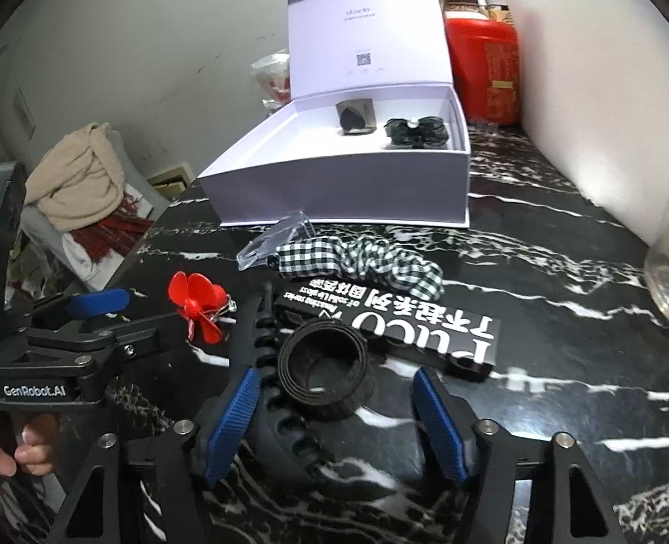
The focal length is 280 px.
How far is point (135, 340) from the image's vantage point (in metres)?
0.100

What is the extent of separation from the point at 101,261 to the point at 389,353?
0.902 m

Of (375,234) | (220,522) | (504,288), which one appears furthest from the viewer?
(375,234)

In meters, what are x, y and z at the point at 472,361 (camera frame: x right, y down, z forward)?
(0.060, 0.038, 0.108)

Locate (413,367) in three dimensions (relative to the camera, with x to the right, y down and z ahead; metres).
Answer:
(0.039, 0.047, 0.132)

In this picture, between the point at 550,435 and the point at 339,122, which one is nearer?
the point at 550,435

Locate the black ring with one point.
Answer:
(326, 370)

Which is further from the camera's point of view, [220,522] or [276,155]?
[276,155]

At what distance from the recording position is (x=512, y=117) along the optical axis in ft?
0.939

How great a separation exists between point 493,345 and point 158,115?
104.6 centimetres

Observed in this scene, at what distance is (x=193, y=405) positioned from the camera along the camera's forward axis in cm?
14.3

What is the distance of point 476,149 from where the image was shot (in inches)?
10.48

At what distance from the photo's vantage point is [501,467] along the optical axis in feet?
0.168

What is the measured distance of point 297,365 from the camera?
131 mm

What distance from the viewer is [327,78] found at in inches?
13.01

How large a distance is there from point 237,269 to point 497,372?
193 mm

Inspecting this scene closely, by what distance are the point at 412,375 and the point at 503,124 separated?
0.356m

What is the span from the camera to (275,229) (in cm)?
19.6
